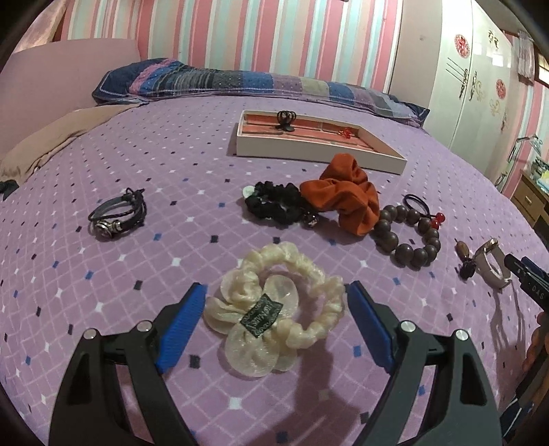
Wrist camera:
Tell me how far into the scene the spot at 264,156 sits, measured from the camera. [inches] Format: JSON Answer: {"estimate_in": 13}
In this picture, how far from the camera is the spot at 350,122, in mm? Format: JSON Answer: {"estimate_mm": 711}
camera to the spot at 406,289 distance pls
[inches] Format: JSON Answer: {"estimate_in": 6}
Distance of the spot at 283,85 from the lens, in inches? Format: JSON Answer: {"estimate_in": 38}
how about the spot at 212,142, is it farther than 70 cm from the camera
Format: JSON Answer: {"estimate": false}
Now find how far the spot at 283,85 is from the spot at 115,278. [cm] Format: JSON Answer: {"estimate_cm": 118}
